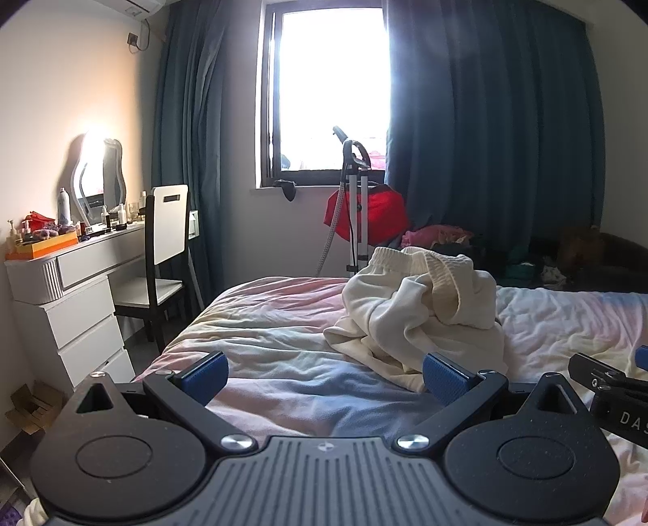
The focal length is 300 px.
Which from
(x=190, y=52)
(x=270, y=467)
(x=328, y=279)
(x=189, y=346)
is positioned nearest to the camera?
(x=270, y=467)

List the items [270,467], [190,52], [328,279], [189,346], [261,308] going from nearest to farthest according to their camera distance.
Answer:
[270,467] → [189,346] → [261,308] → [328,279] → [190,52]

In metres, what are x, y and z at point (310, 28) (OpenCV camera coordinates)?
(-0.105, -1.650, 1.465)

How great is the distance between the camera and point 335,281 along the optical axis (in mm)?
757

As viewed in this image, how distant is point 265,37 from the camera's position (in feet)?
4.88

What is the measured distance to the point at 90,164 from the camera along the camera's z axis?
3.786 ft

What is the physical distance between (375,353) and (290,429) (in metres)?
0.19

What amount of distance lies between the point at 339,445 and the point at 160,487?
39 mm

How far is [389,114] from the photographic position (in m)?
1.51

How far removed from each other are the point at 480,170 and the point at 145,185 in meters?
2.08

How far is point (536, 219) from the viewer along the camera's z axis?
1.51m

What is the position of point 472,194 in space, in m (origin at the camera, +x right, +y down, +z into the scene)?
(0.841, -0.490, 1.549)

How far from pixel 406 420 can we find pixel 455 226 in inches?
58.99

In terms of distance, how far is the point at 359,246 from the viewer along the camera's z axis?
141.8 centimetres

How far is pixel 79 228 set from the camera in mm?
940

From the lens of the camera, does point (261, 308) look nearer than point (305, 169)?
Yes

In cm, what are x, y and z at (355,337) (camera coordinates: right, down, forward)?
(5.0, 10.2, 52.0)

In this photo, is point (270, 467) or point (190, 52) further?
point (190, 52)

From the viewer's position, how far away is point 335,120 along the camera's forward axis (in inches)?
65.92

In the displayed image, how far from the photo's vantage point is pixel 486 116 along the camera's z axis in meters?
1.40

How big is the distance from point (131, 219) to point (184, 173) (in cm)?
47.0

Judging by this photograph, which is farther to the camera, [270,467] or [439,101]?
[439,101]

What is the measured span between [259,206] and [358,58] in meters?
1.17
